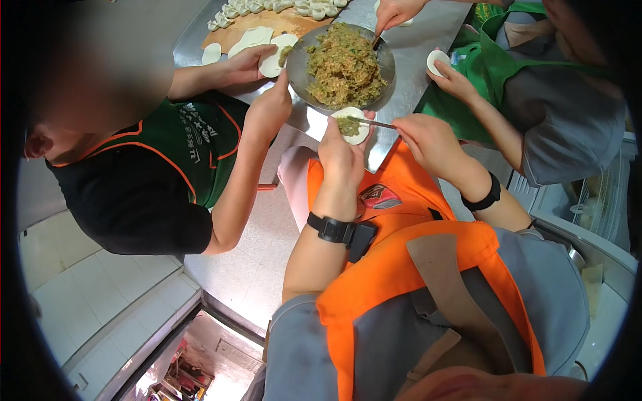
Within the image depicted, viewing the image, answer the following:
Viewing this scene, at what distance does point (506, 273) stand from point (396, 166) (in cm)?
39.7

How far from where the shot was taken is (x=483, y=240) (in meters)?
0.191

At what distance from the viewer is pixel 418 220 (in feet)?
1.255

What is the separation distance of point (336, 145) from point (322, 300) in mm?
220

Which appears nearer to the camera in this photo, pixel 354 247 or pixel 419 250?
pixel 419 250

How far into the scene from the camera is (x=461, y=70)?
38.0 cm

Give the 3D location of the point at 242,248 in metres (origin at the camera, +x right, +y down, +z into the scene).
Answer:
(-0.540, 0.254, 1.180)

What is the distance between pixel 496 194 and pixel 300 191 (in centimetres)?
45.1

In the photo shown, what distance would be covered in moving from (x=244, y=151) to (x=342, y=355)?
330mm

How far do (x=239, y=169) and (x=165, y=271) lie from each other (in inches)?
56.63

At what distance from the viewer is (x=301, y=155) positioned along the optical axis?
54.3 centimetres

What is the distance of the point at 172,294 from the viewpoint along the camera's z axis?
106.1cm

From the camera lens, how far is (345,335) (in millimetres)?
180

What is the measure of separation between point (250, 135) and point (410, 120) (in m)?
0.257

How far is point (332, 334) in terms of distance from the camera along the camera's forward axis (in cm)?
18.3

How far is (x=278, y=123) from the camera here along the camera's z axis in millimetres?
328

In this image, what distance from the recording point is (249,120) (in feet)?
1.012

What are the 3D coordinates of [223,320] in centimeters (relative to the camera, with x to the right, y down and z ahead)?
(-88.1, 94.7, 136.0)

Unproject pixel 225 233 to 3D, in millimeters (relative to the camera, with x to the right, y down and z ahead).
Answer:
(-201, 49, 361)

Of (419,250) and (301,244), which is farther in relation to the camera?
(301,244)
